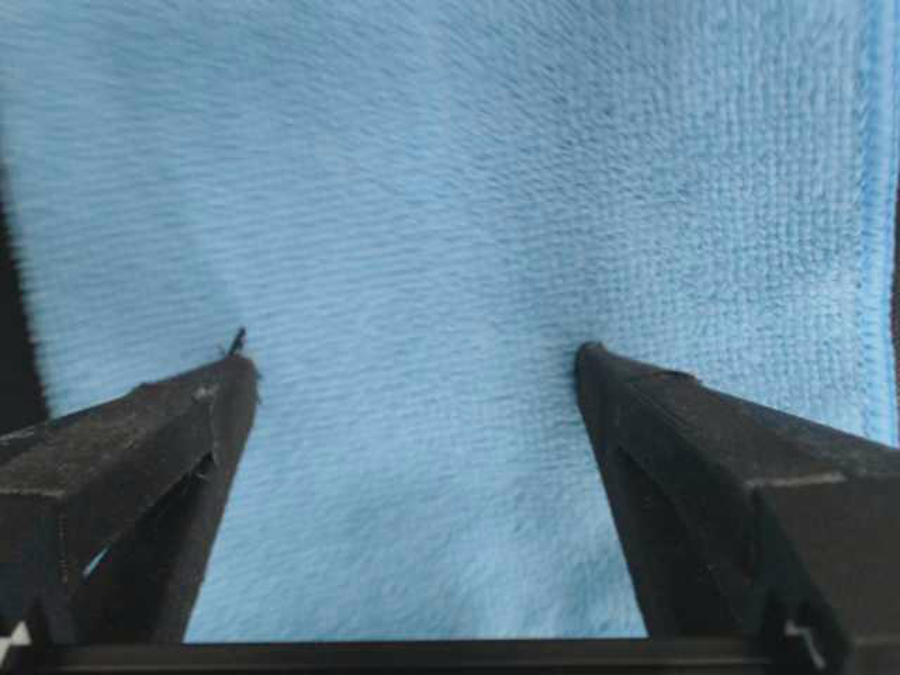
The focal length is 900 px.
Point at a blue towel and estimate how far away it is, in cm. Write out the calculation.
Position in the image: (450, 211)
Edge pixels: (34, 320), (872, 320)
Apparent size = 872 - 34 = 838 px
True size ~ 13.5 cm
Depth = focal length * true size / apparent size = 900 * 13.5 / 838 = 14.5 cm
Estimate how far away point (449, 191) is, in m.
0.14
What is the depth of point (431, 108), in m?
0.14
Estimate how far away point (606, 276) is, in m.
0.14
